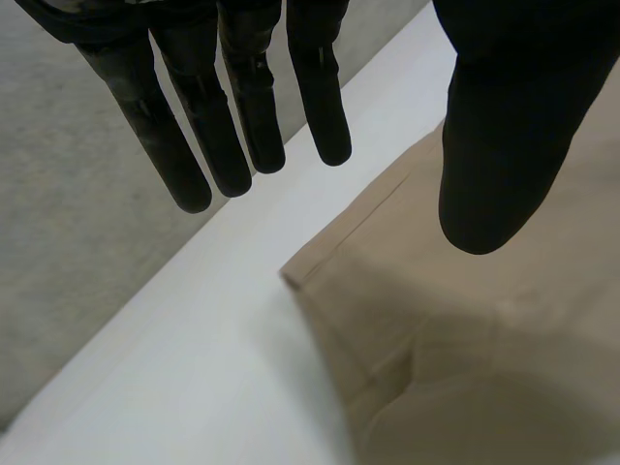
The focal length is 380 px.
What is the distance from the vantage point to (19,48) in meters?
0.458

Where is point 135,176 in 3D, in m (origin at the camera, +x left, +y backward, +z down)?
(0.253, -0.544, -0.085)

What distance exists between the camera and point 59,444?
0.370 meters

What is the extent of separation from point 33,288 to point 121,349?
175 millimetres

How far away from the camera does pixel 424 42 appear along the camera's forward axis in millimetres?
559

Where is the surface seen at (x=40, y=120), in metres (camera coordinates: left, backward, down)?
(0.345, -0.480, -0.147)

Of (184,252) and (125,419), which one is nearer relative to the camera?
(125,419)

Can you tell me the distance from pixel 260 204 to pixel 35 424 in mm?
379

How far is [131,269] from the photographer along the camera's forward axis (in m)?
0.564

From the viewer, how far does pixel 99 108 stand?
50.8cm

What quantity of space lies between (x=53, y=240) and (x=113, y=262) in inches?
3.14

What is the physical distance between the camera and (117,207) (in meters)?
0.540

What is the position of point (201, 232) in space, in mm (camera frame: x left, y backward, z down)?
(166, -579, -4)

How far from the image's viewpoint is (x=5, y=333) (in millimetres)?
504

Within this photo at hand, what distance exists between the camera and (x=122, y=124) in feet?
1.719

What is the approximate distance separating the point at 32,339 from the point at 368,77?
62.9cm

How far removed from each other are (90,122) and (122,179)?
0.084 metres

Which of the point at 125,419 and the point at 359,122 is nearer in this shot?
the point at 125,419

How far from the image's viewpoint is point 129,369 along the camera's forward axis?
0.394 metres

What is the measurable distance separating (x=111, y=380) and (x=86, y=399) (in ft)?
0.123
